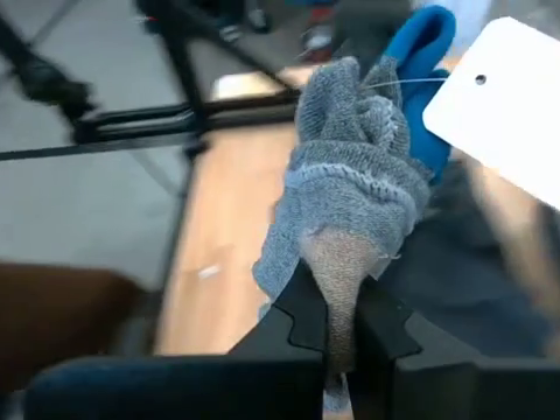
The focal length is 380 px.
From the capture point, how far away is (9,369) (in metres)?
0.667

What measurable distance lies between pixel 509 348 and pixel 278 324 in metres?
0.360

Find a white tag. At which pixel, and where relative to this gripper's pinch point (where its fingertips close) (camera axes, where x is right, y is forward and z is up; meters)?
(557, 114), offset (0.107, 0.051, 0.061)

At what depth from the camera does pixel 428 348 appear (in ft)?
0.196

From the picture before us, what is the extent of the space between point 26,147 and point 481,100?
2438mm

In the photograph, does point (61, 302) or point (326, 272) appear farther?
point (61, 302)

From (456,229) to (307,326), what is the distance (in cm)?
37.3

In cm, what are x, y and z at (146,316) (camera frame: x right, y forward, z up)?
(-16.1, 46.1, -12.9)

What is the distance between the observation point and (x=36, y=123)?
7.331 ft

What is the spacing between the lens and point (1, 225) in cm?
167.5

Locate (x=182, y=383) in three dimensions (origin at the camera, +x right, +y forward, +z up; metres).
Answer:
(-0.009, 0.035, -0.016)

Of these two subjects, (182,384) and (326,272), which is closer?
(182,384)

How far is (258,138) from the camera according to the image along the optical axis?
71.1 centimetres

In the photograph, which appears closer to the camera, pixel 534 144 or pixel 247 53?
pixel 534 144

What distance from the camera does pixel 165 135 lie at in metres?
0.753

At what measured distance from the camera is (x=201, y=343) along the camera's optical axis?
1.558 feet

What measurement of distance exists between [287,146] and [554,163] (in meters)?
0.543

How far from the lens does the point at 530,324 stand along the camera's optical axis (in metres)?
0.335
